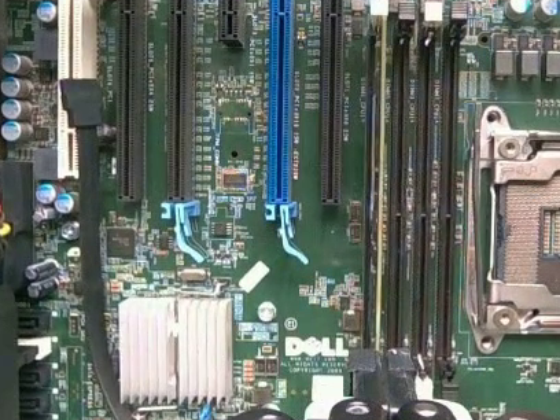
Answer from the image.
Quick sanity check: the spot at (232, 315) more than 0.5 meters out from the camera? (yes/no) No.
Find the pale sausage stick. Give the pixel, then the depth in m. Not in view.
Compute the depth of the thin ram stick at (379, 194) in camera coordinates. Measure in m. Leave out the unit. 0.220
